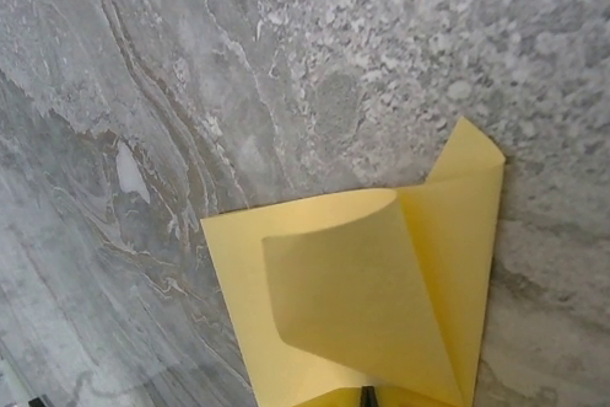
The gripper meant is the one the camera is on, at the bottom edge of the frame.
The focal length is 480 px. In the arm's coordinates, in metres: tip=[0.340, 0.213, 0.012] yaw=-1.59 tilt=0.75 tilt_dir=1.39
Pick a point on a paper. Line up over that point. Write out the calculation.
Paper: at (341, 285)
Going straight down, the gripper lands at: (379, 401)
Offset right in the image ≈ -0.005 m
Offset up in the image ≈ 0.024 m
Image right, in the arm's axes = (cos(yaw), sin(yaw)) = (cos(-1.59), sin(-1.59)) = (-0.019, -1.000)
Image up, in the arm's axes = (-sin(yaw), cos(yaw)) = (1.000, -0.019)
Move = offset right × image right + offset up × image up = -0.005 × (-0.019, -1.000) + 0.024 × (1.000, -0.019) = (0.024, 0.005) m
Target = tip + move = (0.340, 0.213) + (0.024, 0.005) = (0.364, 0.218) m
Length of the move = √(0.024² + 0.005²) = 0.025 m
Lined up to begin with (within 0.02 m)? 0.025 ≥ 0.02, so no
